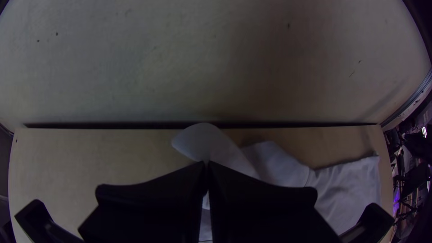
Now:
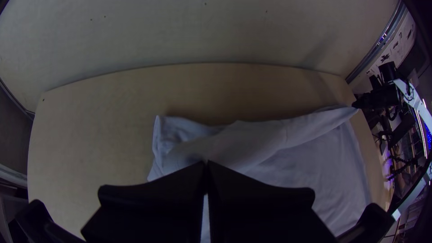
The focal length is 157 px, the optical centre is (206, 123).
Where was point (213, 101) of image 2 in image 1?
hidden
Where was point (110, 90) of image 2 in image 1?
[86, 165]
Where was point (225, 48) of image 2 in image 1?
[286, 105]
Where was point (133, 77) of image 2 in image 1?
[122, 148]
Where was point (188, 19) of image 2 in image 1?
[242, 49]
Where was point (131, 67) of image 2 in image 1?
[122, 119]
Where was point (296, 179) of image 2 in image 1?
out of view
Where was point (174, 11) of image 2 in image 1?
[213, 26]
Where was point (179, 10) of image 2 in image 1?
[224, 25]
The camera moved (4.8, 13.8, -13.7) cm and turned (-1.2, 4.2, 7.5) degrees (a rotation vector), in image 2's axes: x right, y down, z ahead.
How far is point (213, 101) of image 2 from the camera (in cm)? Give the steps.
In image 1: hidden, so can't triangulate
Depth by eye ≈ 30.2 cm
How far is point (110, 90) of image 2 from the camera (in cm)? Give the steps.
In image 1: (86, 165)
Lens distortion: too large to triangulate
Depth by eye ≈ 27.3 cm
